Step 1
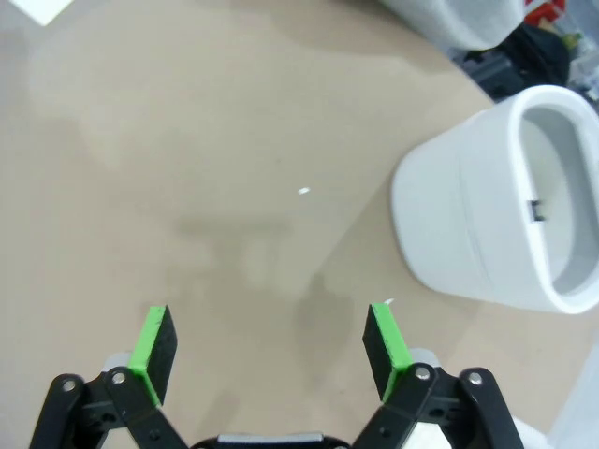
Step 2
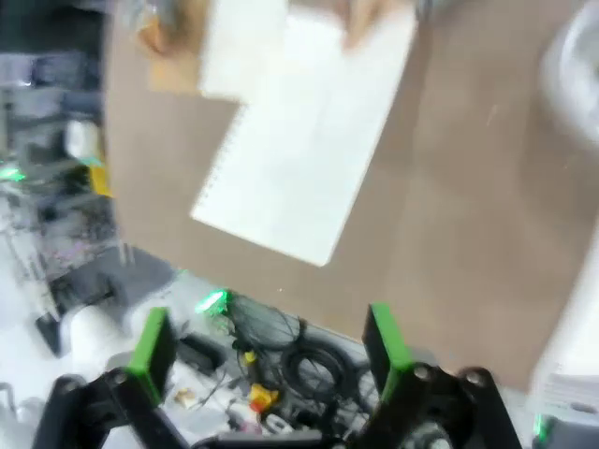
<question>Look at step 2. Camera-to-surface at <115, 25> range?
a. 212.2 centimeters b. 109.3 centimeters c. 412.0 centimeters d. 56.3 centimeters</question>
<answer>d. 56.3 centimeters</answer>
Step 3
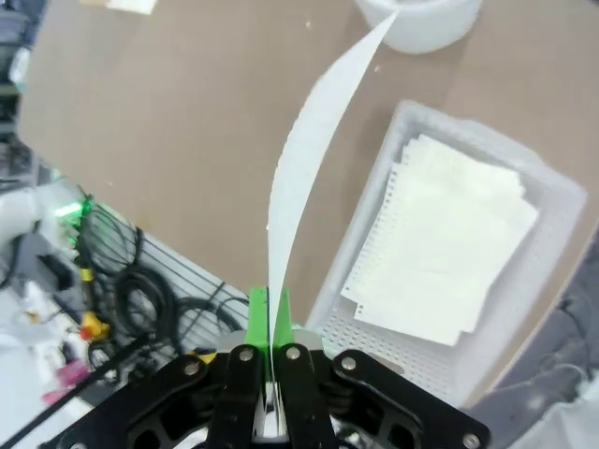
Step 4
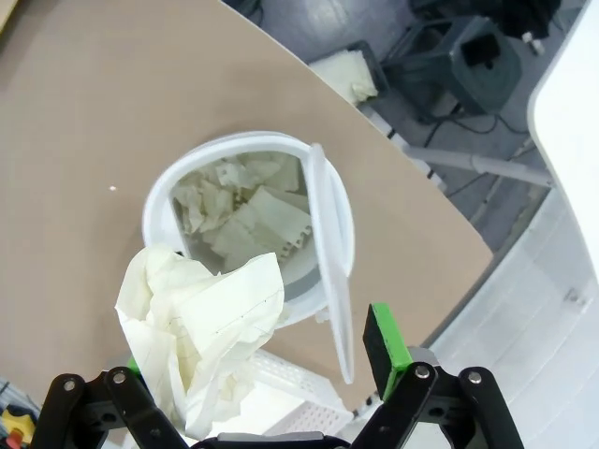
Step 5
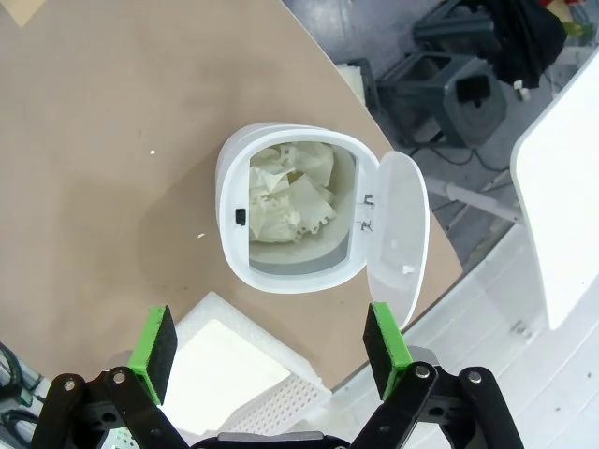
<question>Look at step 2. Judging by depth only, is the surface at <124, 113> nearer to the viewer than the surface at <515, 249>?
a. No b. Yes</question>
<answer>a. No</answer>
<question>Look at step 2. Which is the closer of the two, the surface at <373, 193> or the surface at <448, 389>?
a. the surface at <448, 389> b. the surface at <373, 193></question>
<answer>a. the surface at <448, 389></answer>
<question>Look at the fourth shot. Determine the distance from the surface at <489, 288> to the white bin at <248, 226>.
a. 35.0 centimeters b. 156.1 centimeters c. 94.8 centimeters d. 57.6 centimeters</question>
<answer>b. 156.1 centimeters</answer>
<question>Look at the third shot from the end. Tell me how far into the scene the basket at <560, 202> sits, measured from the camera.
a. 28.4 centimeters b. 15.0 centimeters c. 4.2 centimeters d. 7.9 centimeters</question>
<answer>a. 28.4 centimeters</answer>
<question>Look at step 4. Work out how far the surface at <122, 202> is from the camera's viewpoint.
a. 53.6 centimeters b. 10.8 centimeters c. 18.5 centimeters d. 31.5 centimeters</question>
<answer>d. 31.5 centimeters</answer>
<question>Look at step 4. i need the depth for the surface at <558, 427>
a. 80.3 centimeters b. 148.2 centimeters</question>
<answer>a. 80.3 centimeters</answer>
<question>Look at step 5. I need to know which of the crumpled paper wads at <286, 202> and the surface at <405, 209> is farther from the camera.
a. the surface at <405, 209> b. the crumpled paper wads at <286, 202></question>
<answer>b. the crumpled paper wads at <286, 202></answer>
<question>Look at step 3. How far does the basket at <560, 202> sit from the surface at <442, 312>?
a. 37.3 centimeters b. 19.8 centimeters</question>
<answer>b. 19.8 centimeters</answer>
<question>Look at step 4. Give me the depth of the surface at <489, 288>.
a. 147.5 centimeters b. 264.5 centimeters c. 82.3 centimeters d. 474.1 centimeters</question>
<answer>a. 147.5 centimeters</answer>
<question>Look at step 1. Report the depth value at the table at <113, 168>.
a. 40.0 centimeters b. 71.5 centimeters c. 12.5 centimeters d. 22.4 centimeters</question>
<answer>d. 22.4 centimeters</answer>
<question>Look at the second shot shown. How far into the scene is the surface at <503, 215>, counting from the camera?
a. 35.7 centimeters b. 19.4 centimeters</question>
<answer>a. 35.7 centimeters</answer>
